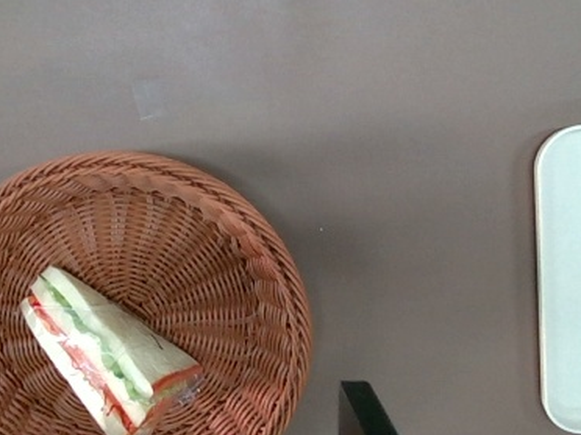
Swinging the camera right or left: which one points it more away from the sandwich? right
Which vertical line of a 3x3 composition grid lies farther from the sandwich: left or right? right
